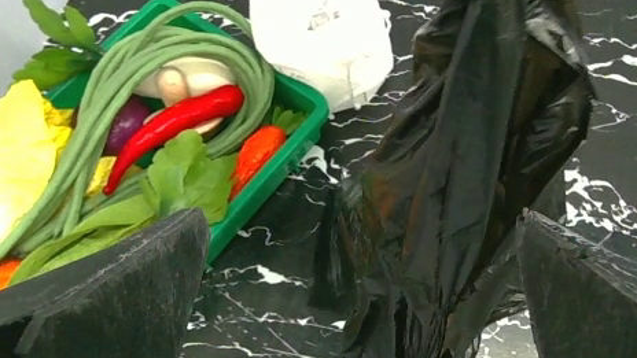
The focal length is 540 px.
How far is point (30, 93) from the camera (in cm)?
45.7
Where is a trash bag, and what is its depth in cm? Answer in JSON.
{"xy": [492, 120], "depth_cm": 15.3}
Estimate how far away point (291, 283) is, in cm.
49.7
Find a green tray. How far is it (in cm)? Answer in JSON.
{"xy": [294, 95], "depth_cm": 52.3}
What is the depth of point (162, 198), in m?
0.464
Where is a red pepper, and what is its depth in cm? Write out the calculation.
Pixel: (223, 102)
Edges: (113, 166), (237, 87)
Size in pixels = √((237 - 113)² + (166 - 87)²) = 147 px
Actual size ≈ 13.8 cm
Distance from the camera = focal length · actual size / size in pixels = 540 · 13.8 / 147 = 50.7 cm
